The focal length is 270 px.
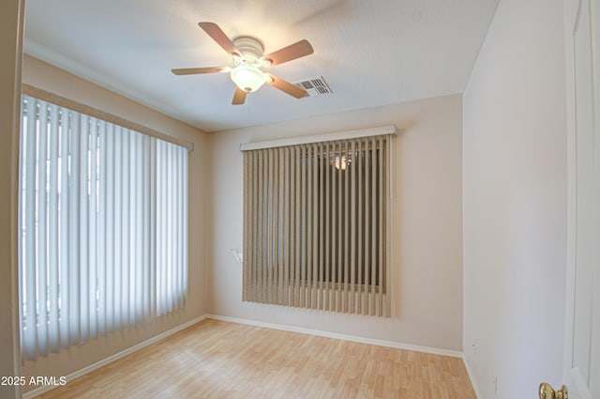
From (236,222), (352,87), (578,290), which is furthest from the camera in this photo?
(236,222)

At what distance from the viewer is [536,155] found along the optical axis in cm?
114

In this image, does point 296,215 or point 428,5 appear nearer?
point 428,5

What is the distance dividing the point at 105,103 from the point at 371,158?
2811 millimetres

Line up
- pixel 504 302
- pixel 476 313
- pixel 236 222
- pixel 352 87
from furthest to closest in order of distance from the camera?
1. pixel 236 222
2. pixel 352 87
3. pixel 476 313
4. pixel 504 302

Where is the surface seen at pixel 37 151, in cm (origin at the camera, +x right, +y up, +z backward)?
(-206, 37, -210)

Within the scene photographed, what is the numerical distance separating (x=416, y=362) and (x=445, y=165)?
2.00 m

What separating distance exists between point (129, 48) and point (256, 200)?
2.10 meters

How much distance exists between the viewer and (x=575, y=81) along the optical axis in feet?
2.17

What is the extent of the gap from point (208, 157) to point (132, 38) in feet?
7.17

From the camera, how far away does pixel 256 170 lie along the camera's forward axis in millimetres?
3654

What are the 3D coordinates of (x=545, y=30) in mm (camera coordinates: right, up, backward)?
(957, 659, -1047)

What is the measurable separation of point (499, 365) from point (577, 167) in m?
1.50

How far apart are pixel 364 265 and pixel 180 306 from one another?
238cm

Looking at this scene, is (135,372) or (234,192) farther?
(234,192)

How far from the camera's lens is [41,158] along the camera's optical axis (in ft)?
6.99

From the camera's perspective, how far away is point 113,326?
105 inches

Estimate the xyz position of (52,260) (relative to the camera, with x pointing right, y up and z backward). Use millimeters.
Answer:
(-2015, -495, -2180)

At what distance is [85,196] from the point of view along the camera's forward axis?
95.7 inches

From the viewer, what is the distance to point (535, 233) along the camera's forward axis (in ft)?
3.71

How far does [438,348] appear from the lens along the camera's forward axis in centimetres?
278

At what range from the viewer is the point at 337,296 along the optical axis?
3145mm

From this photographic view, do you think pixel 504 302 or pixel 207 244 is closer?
pixel 504 302
